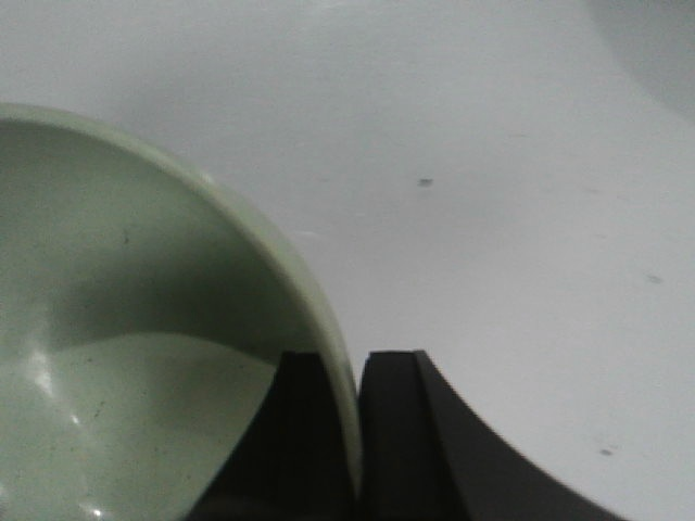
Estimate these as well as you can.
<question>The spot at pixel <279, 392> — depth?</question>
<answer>around 3.8 inches</answer>
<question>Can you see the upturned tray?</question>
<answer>no</answer>
